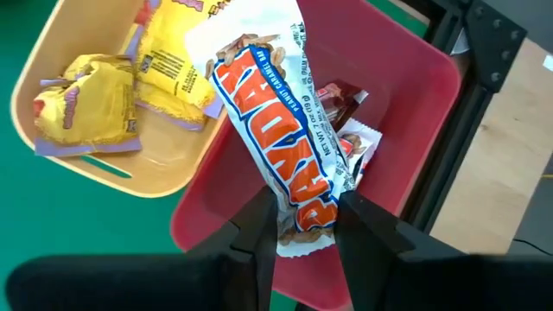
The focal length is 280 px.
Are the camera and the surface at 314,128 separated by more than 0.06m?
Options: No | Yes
Yes
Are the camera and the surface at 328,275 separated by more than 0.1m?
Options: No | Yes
Yes
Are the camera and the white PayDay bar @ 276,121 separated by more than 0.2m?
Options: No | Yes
No
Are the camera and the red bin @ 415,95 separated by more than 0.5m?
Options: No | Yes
No
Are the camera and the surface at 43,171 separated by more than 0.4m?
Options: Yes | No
No
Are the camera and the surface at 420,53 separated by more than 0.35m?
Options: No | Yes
No
